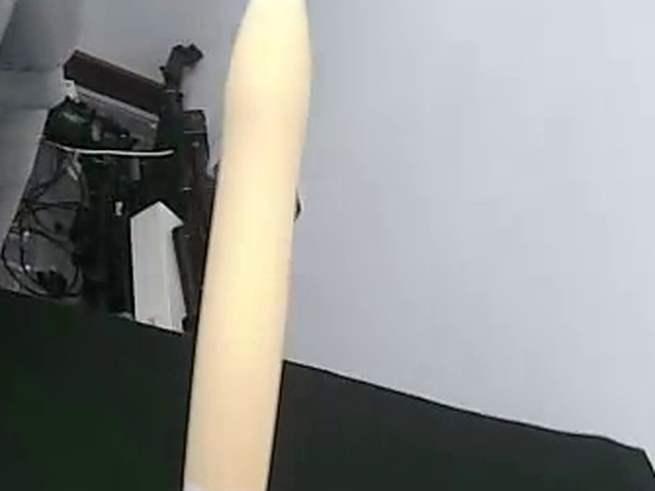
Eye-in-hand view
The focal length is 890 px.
**Question:** What distance separates the cream pen near (x=247, y=227) from the camera?
**Answer:** The cream pen near (x=247, y=227) appears at a camera distance of 11.9 centimetres.

**Question:** Check whether the spot at (x=325, y=372) lies at a greater depth than the spot at (x=364, y=177).
**Answer:** No.

**Question:** Say the depth of the spot at (x=450, y=339).
**Answer:** The spot at (x=450, y=339) is at a depth of 81.8 centimetres.

